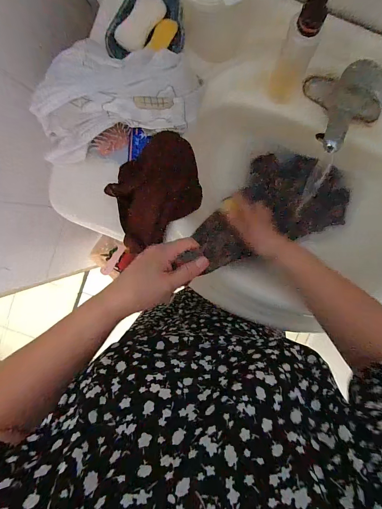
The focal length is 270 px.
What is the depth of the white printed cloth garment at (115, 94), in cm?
36.8
